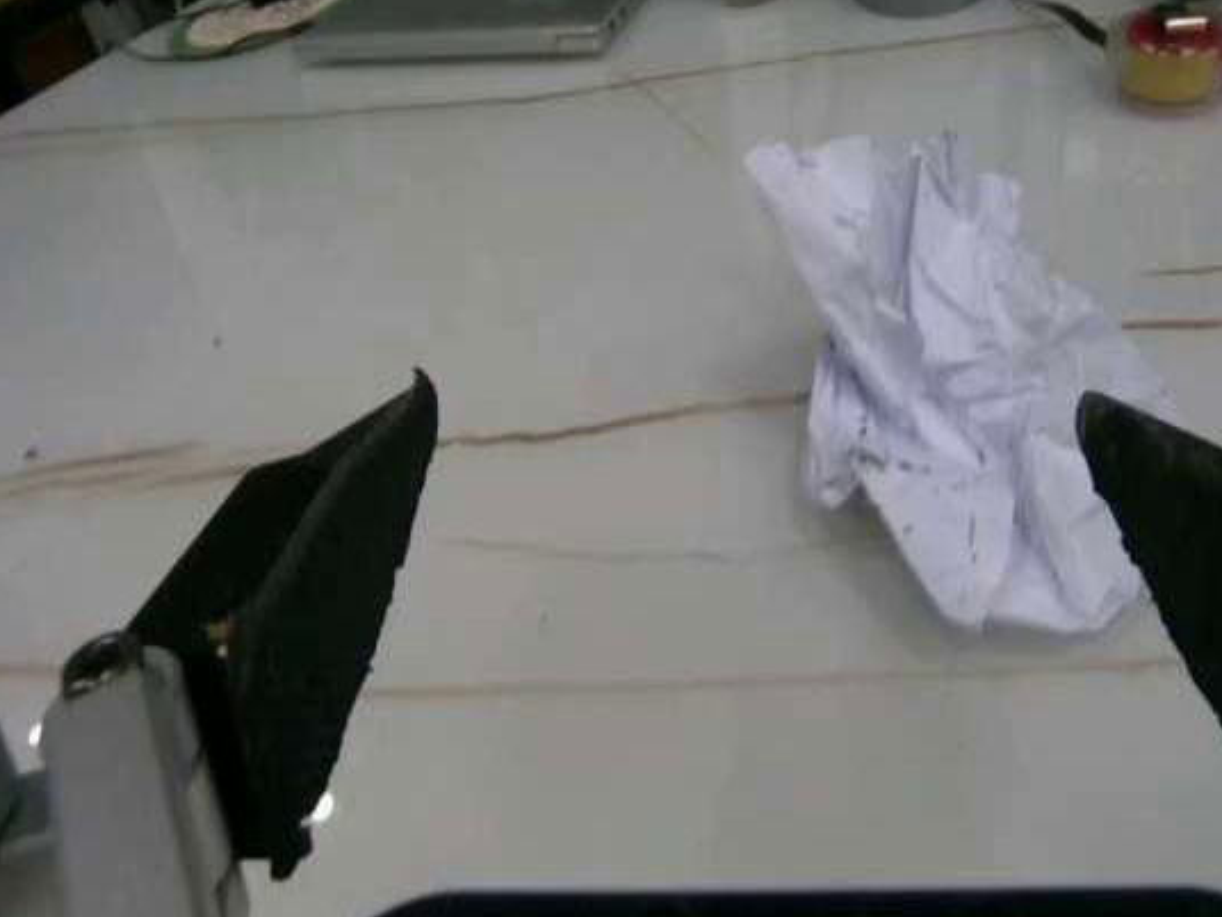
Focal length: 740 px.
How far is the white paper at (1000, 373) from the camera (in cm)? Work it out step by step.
Physical size ≈ 12.9 cm
Edge pixels: (810, 409), (1135, 349)
Size in pixels = √((1135 - 810)² + (409 - 349)²) = 330 px
Depth = focal length × physical size / size in pixels = 740 × 12.9 / 330 = 28.9 cm
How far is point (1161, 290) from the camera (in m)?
0.321
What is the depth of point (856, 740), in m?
0.221
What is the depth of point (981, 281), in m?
0.277
